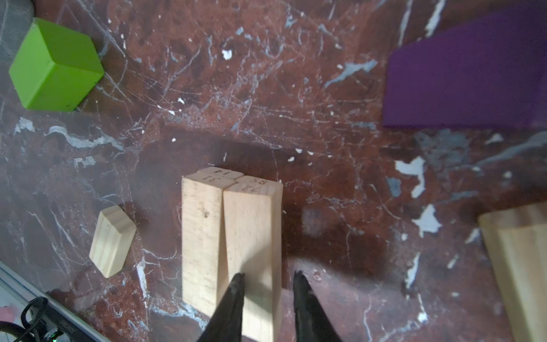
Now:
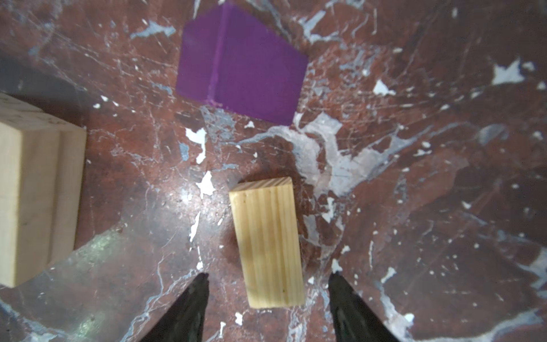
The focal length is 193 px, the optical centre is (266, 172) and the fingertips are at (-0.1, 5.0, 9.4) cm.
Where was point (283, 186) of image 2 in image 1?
out of view
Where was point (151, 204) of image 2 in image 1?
[353, 248]
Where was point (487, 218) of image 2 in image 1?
out of view
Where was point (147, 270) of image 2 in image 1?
[350, 319]
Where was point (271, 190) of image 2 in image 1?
out of view
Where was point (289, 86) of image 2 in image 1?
out of view
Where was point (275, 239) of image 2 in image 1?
out of view
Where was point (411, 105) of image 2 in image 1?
out of view
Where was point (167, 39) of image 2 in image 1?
[366, 75]
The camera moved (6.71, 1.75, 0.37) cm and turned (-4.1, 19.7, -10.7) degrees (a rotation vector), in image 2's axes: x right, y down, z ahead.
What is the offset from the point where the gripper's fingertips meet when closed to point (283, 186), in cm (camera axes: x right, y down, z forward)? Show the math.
Match in image 1: out of view, so can't triangulate
Estimated depth ≈ 8.5 cm
Right of the camera = (x − centre x) × depth / focal length = (283 − 266) × 8.5 / 193 = 0.7 cm
Down from the camera = (y − centre y) × depth / focal length = (186 − 172) × 8.5 / 193 = 0.6 cm
From the fingertips = (right, down, depth) − fingertips = (0.7, 0.6, 8.5) − (-0.1, 5.0, 9.4) = (0.8, -4.4, -0.9) cm
Between the fingers? no
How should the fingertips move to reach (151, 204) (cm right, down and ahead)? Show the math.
Match in image 1: (353, 248)
Lens distortion: small
Without the rotation = (353, 248) rotated by (4.1, -19.7, 10.7) degrees = (268, 235)
Parallax in x = 268 − 151 = 117 px
Pixels from centre = 268 − 266 = 2 px
Depth = (focal length × move right − pixels from centre × move ahead) / parallax = (193 × 6.71 − 2 × 0.37) / 117 = (1295.03 − 0.74) / 117 = 1294.29 / 117 = 11.1 cm
Right of the camera = (x − centre x) × depth / focal length = (151 − 266) × 11.1 / 193 = -6.6 cm
Down from the camera = (y − centre y) × depth / focal length = (204 − 172) × 11.1 / 193 = 1.8 cm
From the fingertips = (right, down, depth) − fingertips = (-6.6, 1.8, 11.1) − (-0.1, 5.0, 9.4) = (-6.5, -3.2, 1.7) cm
Between the fingers? no
